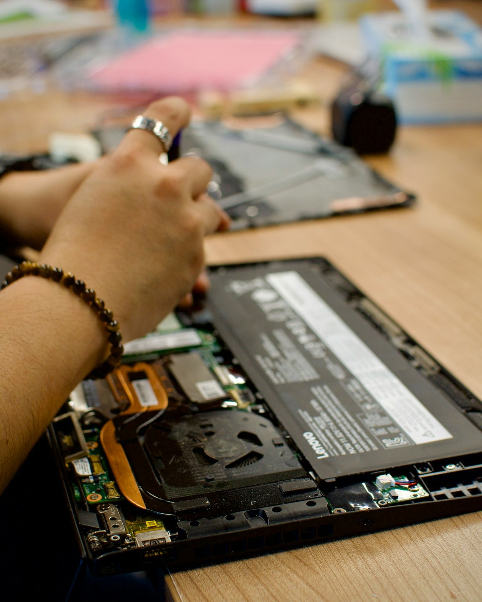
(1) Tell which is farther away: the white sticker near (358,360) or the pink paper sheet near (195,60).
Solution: the pink paper sheet
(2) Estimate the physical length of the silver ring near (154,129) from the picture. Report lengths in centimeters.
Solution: 2.6cm
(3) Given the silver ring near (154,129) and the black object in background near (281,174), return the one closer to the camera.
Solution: the silver ring
